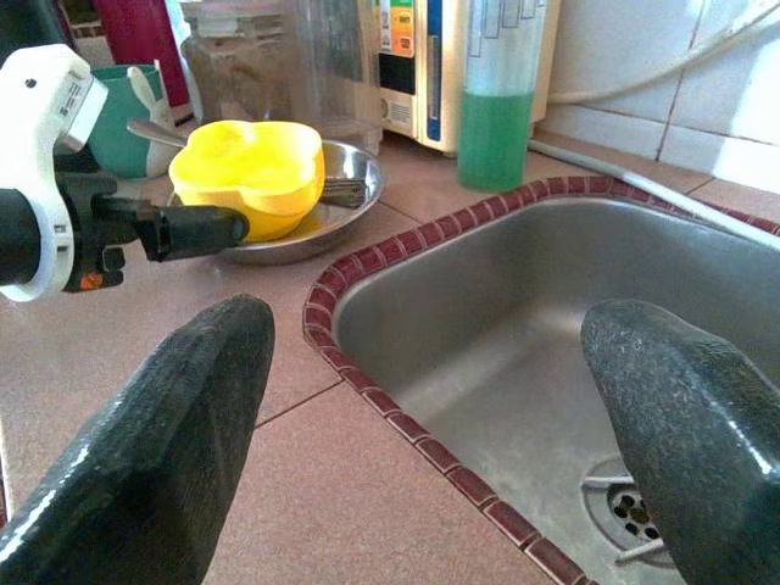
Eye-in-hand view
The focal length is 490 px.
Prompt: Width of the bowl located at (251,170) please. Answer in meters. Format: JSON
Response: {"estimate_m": 0.100}

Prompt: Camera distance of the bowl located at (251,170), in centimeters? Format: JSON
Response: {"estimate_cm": 34.7}

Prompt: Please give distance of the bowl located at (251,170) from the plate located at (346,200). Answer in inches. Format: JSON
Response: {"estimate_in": 2.8}

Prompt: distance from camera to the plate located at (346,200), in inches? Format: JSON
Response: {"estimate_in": 14.1}

